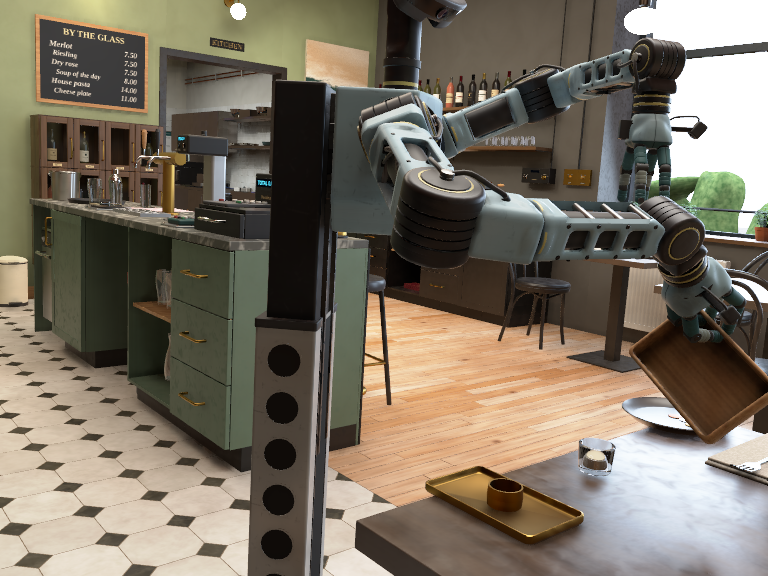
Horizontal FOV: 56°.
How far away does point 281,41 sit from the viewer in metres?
7.186

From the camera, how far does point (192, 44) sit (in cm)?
661.9

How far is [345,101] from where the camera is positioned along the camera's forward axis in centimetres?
110.7

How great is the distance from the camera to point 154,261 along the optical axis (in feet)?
11.673

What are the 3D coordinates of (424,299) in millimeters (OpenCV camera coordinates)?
(380, 108, 6782)

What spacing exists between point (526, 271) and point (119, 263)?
3.308 meters

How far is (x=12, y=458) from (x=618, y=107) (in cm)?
500.2

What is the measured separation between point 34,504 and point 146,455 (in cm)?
52.4

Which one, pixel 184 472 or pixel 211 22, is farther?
pixel 211 22

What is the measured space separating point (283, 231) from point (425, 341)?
4.147 m

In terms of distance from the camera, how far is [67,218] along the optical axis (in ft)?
13.522

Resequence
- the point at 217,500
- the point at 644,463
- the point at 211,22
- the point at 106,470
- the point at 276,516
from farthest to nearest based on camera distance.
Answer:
the point at 211,22 > the point at 106,470 > the point at 217,500 > the point at 276,516 > the point at 644,463

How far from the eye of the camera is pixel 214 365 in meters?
2.775

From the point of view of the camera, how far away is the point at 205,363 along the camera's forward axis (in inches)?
111.63

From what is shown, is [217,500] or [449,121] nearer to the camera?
[449,121]

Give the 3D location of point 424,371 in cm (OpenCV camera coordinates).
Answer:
(25.0, 51.5, 446.0)

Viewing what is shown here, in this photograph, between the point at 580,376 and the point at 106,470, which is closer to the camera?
the point at 106,470

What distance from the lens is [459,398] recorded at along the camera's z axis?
3940mm

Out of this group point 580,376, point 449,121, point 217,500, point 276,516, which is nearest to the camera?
point 276,516

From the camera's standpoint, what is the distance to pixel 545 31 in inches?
243.22

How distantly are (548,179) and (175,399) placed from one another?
13.276ft

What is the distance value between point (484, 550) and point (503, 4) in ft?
21.181

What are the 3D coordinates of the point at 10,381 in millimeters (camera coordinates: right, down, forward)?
(-1954, 489, 3782)
